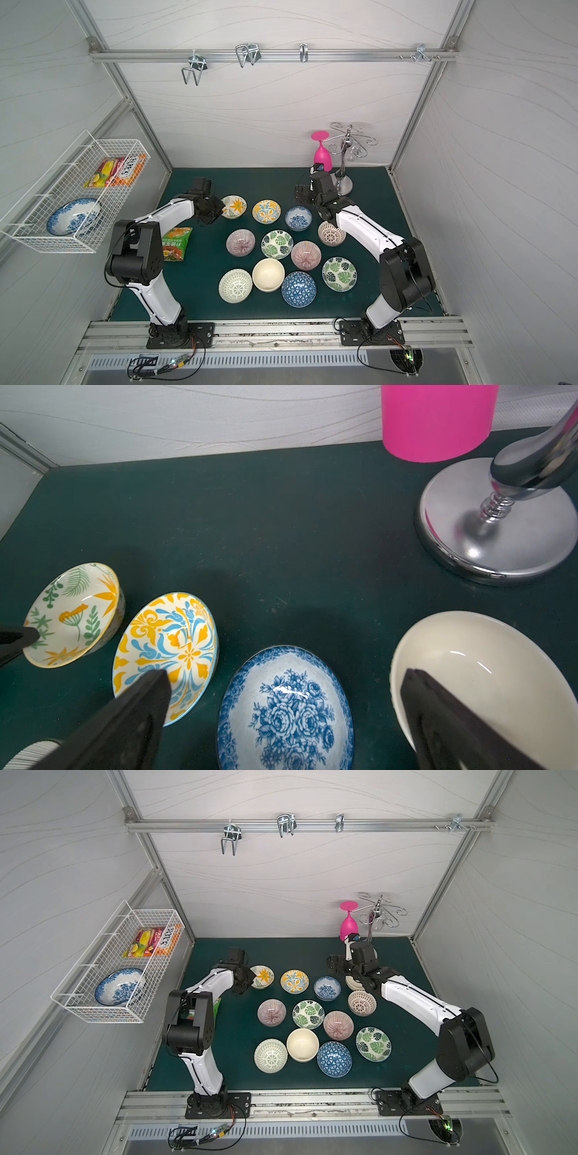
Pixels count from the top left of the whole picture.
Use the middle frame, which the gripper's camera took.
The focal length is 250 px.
The axial distance from the jaws to the blue rose bowl at x=285, y=710 is three inches.
The axial distance from the jaws to the chrome stand at x=500, y=528 is eight inches.
The axial distance from the jaws to the cream bowl at x=484, y=672 is three inches.
Lining up the fingers on the blue rose bowl at x=285, y=710 means moving them zero inches right and six inches down.
With respect to the gripper tips, the lateral displacement of the chrome stand at x=500, y=528 is ten inches right.
Taken left-right from the claw, the cream bowl at x=484, y=672 is located seven inches right.
